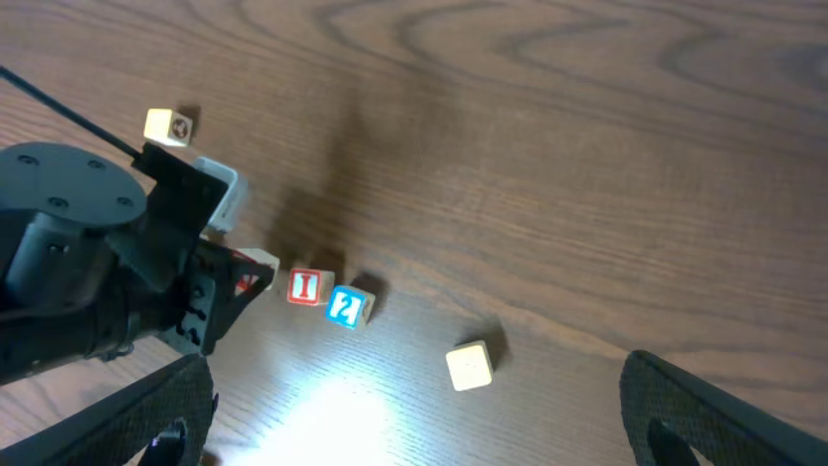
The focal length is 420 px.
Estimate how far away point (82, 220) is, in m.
0.176
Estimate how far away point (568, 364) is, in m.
0.341
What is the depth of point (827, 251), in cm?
30.7
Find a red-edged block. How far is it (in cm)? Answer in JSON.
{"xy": [312, 282], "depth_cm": 37.1}
